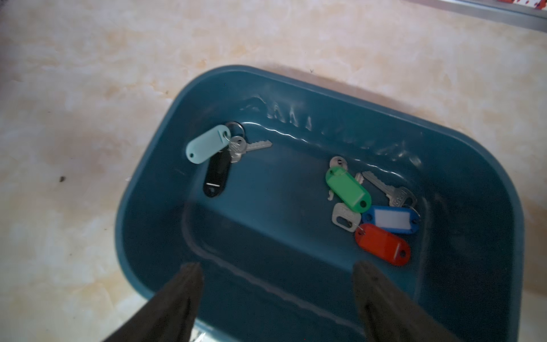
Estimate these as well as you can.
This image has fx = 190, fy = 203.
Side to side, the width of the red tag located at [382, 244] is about 0.022 meters.
